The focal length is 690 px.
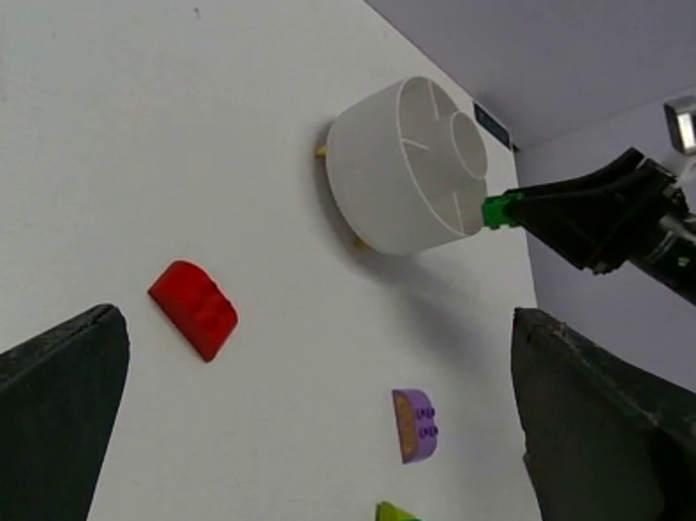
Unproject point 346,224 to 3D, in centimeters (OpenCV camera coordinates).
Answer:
(-0.2, -3.3, 62.5)

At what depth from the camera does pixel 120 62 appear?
46.2 cm

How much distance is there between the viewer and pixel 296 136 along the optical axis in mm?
598

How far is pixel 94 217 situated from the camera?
0.42 m

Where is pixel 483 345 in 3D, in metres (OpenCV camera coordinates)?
(0.151, 0.095, 0.776)

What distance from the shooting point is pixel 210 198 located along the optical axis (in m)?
0.50

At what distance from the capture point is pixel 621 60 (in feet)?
2.90

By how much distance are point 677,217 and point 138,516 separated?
442mm

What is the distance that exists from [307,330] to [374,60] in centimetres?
34.6

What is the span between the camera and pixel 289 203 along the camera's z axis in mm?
568

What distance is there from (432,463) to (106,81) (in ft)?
1.40

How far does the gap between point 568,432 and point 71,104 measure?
1.292 feet

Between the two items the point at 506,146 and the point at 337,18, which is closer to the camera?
the point at 337,18

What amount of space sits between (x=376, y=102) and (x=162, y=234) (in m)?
0.22

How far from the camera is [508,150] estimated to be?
100.7 centimetres

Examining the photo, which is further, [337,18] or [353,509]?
[337,18]

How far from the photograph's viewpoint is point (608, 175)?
1.898 ft

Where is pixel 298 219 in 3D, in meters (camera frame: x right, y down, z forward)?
(-0.041, -0.034, 0.572)

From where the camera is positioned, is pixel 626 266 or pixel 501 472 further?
pixel 626 266

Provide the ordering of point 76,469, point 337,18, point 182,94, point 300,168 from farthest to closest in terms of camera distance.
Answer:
1. point 337,18
2. point 300,168
3. point 182,94
4. point 76,469

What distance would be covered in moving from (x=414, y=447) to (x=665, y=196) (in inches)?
11.31

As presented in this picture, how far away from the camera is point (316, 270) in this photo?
574 millimetres

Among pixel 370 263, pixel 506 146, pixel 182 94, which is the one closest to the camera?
pixel 182 94
